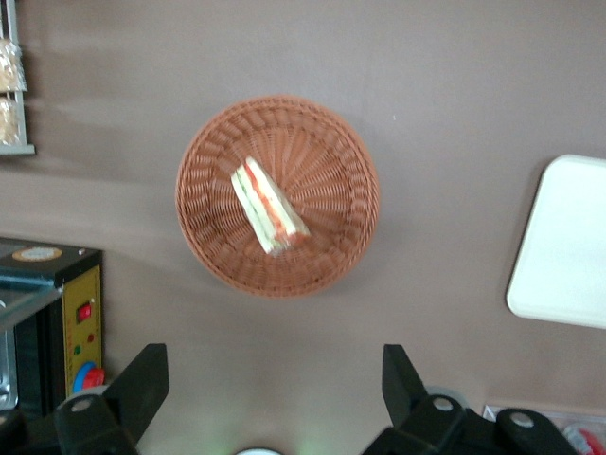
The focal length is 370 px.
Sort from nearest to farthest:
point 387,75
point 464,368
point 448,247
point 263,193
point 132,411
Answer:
point 132,411, point 263,193, point 387,75, point 448,247, point 464,368

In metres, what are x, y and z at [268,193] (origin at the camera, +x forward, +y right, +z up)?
(0.496, -0.050, 0.052)

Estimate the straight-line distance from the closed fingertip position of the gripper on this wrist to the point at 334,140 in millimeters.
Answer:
414

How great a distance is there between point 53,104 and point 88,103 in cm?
5.4

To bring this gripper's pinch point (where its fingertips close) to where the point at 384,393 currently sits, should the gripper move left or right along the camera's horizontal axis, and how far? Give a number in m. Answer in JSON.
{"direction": "right", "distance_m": 0.044}

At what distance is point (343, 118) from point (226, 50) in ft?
0.644

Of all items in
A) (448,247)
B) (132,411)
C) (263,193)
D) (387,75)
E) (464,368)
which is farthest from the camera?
(464,368)

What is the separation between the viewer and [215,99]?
1.796 feet

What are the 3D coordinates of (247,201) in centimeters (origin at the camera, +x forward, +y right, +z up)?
(51.0, -8.0, 4.3)

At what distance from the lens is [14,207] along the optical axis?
591 mm

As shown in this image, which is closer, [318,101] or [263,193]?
[263,193]

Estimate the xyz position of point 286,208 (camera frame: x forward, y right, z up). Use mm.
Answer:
(496, -26, 33)

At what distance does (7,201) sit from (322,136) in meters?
0.516

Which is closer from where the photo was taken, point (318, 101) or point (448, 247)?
point (318, 101)

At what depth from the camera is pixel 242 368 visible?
656 mm

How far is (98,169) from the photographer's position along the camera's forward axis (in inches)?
22.63

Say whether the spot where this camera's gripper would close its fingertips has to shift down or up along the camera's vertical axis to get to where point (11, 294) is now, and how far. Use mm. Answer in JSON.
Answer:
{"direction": "down", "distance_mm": 28}

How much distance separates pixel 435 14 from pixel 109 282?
65.7 centimetres

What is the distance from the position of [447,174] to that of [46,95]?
0.621 m

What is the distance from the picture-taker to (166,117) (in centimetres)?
55.5

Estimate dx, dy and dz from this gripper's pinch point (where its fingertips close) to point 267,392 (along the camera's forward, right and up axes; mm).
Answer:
(503, -57, -240)

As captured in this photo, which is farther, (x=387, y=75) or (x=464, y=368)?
(x=464, y=368)

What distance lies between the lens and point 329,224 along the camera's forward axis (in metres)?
0.576

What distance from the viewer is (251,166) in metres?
0.526

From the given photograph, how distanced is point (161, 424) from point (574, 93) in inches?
34.92

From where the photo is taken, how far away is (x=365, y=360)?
0.648 m

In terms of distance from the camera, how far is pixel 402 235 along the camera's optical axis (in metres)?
0.593
